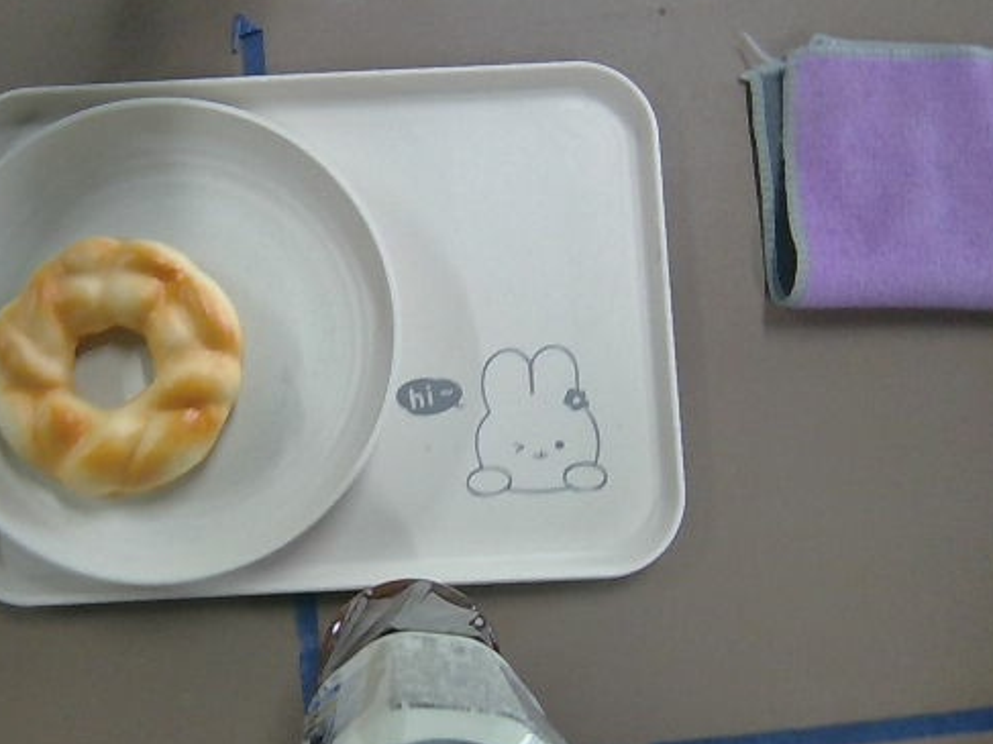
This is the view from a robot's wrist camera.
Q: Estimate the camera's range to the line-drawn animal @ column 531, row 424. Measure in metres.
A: approximately 0.410 metres
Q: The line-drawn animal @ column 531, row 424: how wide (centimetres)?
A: approximately 5.0 centimetres
